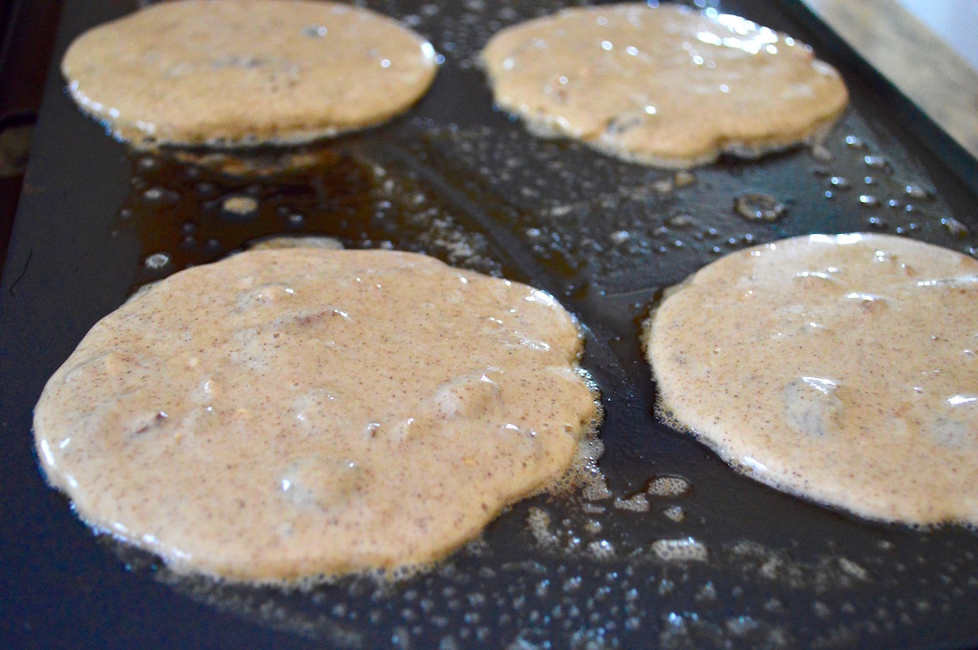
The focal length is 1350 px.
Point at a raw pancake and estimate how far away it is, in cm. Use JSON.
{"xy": [316, 412], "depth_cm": 28.0}
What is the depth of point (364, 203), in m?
0.35
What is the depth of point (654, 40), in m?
0.41
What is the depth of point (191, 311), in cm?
30.5
